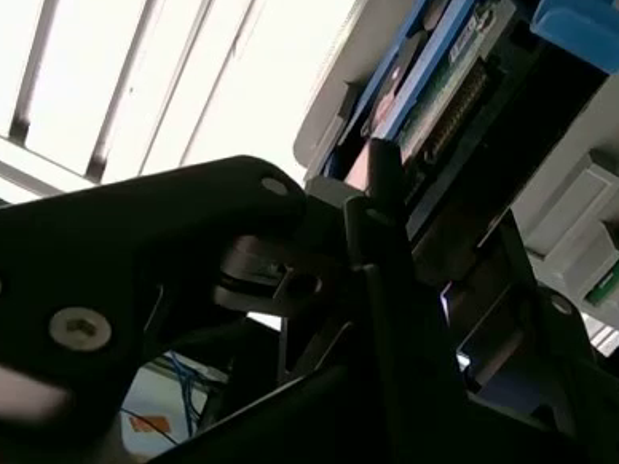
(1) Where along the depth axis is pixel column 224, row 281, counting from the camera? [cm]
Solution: about 11 centimetres
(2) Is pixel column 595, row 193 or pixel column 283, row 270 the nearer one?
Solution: pixel column 283, row 270
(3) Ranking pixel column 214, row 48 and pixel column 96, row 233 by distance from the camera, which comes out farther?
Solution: pixel column 214, row 48
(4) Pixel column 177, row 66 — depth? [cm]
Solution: about 30 centimetres
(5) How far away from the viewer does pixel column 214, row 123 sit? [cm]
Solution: about 31 centimetres
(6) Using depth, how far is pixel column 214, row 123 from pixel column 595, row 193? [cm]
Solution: about 18 centimetres
